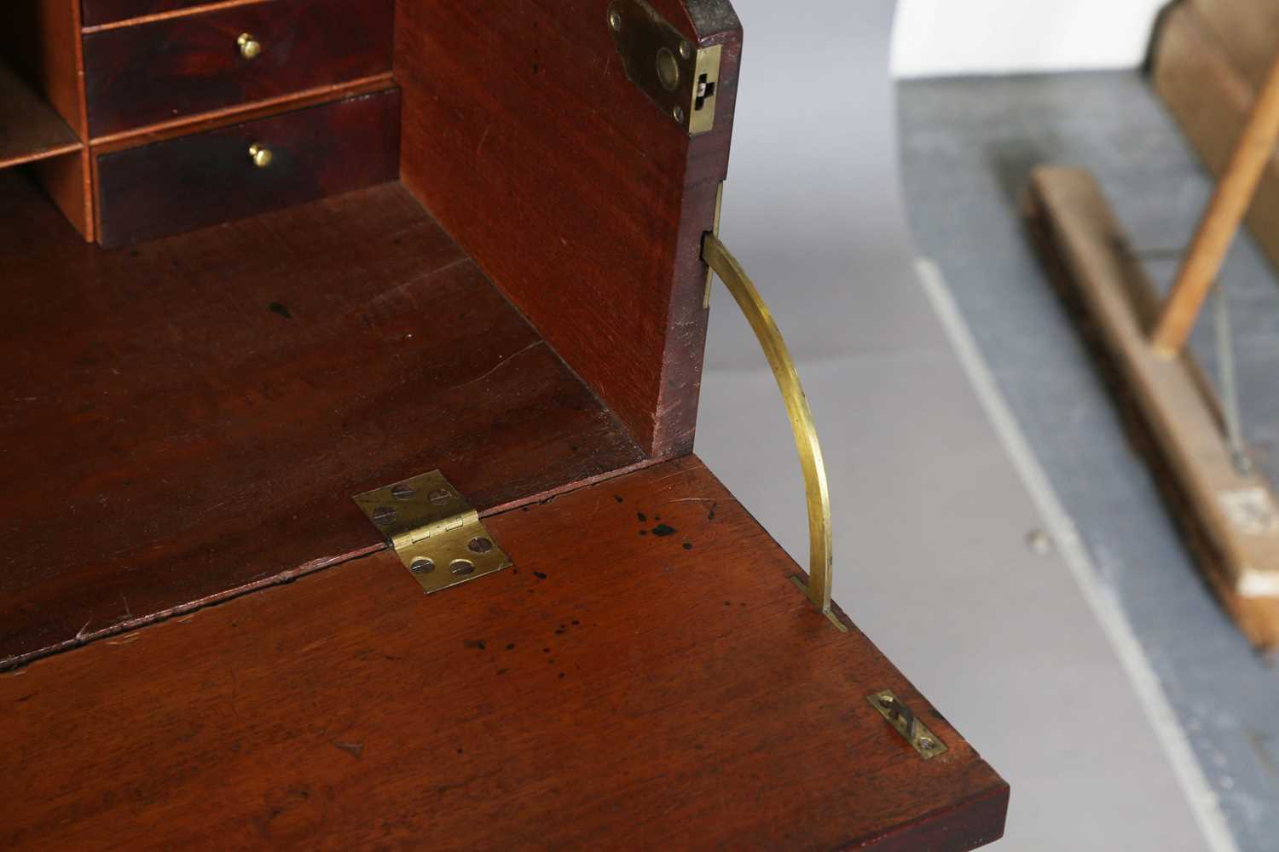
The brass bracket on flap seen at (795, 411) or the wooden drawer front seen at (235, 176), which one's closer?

The brass bracket on flap.

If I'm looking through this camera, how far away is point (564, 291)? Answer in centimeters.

Its depth is about 139.5cm.

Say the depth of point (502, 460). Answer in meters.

Depth: 1.356m.

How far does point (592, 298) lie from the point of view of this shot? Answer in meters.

I'd say 1.368m.

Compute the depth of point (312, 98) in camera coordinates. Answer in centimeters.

Point (312, 98) sits about 151.0cm away.

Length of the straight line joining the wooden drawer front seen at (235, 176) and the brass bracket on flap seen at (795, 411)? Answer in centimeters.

Around 41.3cm, point to point.

